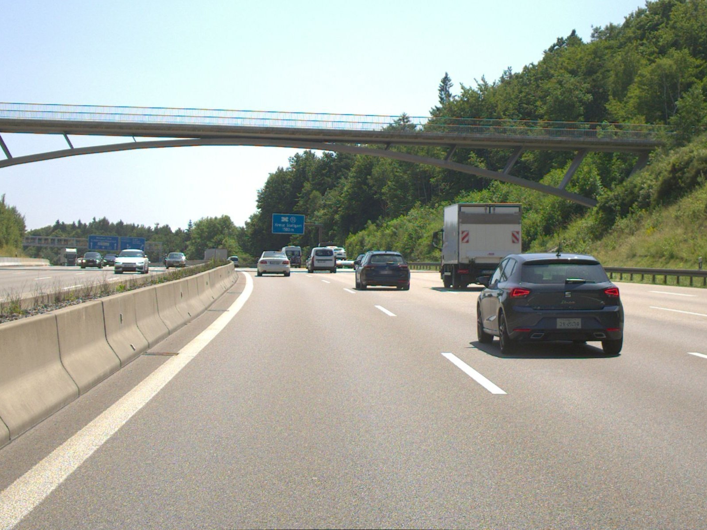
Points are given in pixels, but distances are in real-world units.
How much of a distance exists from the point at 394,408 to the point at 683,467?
4.20 metres

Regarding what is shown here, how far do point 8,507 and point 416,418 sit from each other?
5295 millimetres

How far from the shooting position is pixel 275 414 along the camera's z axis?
535 inches

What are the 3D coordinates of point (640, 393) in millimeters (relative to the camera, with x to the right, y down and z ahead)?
(2981, 1328, 15770)

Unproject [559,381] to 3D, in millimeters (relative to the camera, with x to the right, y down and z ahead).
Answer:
(2339, 1314, 17200)

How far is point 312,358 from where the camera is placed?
2025 centimetres

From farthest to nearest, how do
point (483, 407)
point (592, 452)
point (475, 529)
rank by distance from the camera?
point (483, 407)
point (592, 452)
point (475, 529)

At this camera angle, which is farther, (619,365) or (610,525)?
(619,365)

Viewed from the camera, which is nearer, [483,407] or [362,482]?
[362,482]

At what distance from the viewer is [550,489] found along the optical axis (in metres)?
9.50

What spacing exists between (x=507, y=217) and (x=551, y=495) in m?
45.5

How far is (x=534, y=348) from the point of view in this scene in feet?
65.2

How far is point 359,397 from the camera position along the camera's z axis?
15288 mm

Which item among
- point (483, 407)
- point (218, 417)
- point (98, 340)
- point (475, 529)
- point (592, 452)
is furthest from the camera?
point (98, 340)

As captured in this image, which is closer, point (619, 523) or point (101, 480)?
point (619, 523)

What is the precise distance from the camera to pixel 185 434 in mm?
11924

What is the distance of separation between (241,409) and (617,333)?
701 centimetres

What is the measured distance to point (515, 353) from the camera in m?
21.7

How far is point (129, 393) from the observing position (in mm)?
15331

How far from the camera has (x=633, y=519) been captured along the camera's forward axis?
27.9 ft

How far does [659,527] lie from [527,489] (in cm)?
140

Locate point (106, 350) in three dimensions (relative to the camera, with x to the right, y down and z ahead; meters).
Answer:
(-2.83, 0.97, 17.30)

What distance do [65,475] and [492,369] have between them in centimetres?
942
